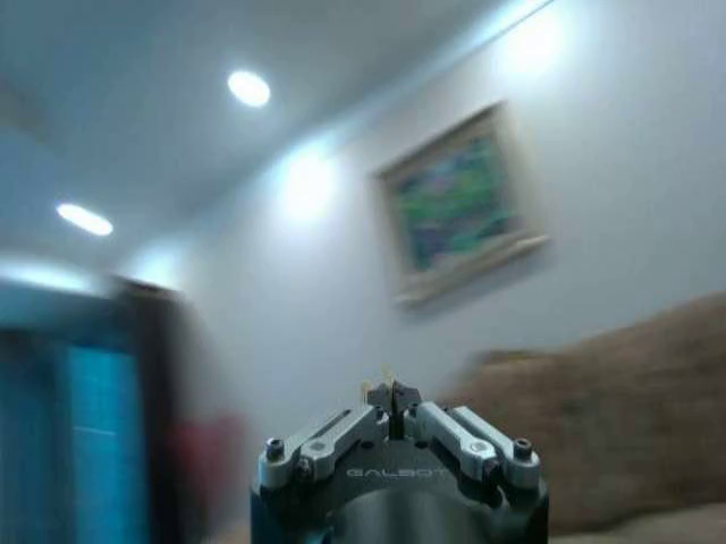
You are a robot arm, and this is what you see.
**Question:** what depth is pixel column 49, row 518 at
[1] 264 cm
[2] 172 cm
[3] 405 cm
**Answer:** 1

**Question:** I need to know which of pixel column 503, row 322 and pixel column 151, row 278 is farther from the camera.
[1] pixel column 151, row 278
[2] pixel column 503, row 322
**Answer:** 1

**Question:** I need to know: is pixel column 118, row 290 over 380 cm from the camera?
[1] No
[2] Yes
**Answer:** 1

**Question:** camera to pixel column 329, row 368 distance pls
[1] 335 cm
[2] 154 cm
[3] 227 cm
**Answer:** 3

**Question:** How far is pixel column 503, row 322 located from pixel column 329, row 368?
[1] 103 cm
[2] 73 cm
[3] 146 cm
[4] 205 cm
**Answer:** 1

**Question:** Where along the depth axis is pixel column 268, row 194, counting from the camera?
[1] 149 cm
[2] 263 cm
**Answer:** 2

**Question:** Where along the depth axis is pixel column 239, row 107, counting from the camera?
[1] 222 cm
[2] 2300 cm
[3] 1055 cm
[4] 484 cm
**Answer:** 1

